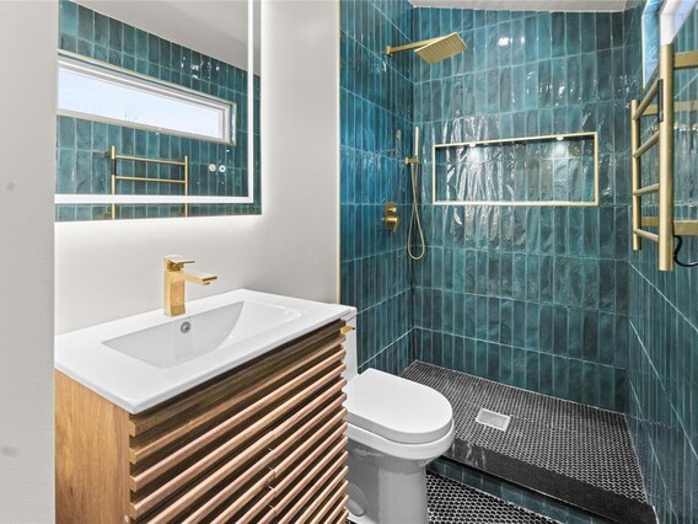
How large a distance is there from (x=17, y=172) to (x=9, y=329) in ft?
0.67

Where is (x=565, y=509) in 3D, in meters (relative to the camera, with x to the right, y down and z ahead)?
(0.92, 1.05, 1.69)

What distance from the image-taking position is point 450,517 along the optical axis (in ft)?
5.92

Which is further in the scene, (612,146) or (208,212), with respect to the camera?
(612,146)

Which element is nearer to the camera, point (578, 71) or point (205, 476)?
point (205, 476)

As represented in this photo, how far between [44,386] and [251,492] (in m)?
0.53

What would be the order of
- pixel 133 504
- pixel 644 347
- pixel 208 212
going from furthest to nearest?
pixel 644 347 > pixel 208 212 > pixel 133 504

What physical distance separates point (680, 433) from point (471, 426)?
1.18 m

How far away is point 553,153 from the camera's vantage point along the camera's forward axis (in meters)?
2.51

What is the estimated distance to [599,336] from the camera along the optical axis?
2440 mm

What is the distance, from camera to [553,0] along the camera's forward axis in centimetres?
235

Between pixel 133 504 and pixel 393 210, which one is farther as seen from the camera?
pixel 393 210

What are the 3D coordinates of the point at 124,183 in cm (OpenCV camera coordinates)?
(-67, -23, 124)

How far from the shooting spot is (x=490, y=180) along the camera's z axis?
2729 millimetres

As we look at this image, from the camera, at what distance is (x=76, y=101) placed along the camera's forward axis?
1.13 meters

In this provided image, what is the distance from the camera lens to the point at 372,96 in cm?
244

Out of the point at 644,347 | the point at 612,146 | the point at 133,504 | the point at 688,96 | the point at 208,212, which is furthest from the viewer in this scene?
the point at 612,146

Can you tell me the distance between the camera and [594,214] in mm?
2404

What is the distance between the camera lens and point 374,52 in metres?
2.46

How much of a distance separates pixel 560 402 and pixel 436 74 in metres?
2.34

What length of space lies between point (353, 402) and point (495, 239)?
1.59 metres

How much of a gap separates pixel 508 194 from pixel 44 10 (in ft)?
8.42

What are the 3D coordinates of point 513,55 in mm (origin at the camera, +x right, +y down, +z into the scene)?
(1052, -1318, 2577)
